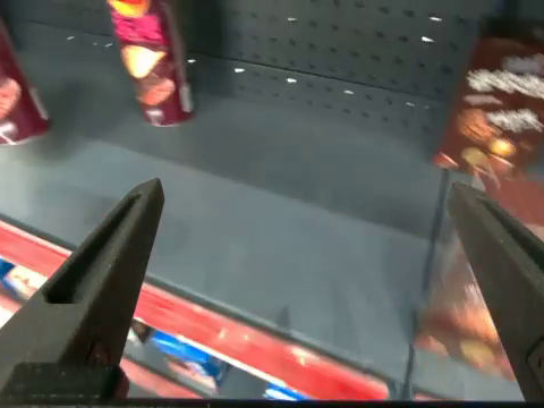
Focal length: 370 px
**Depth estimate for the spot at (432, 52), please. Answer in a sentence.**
Along the camera's viewing axis, the spot at (432, 52) is 395 mm out.

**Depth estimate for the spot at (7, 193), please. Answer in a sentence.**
Along the camera's viewing axis, the spot at (7, 193) is 402 mm out.

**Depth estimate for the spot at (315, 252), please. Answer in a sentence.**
Along the camera's viewing axis, the spot at (315, 252) is 343 mm out.

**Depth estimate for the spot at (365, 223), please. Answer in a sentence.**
Along the camera's viewing axis, the spot at (365, 223) is 360 mm out.

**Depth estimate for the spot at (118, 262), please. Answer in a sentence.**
Along the camera's viewing axis, the spot at (118, 262) is 89 mm out.

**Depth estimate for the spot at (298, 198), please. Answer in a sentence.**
Along the camera's viewing axis, the spot at (298, 198) is 385 mm out.

